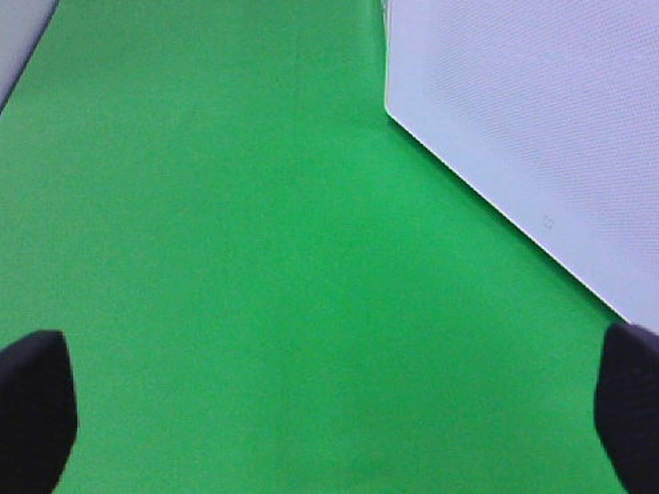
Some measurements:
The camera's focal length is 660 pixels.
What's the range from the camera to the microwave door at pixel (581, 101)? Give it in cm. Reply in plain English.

Measured from the camera, the microwave door at pixel (581, 101) is 35.9 cm away.

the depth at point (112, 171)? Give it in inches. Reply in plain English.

Point (112, 171) lies at roughly 21.1 in from the camera.

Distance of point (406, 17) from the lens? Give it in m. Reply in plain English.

Point (406, 17) has a depth from the camera of 0.465 m.

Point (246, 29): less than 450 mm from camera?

No

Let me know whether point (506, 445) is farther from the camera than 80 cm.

No

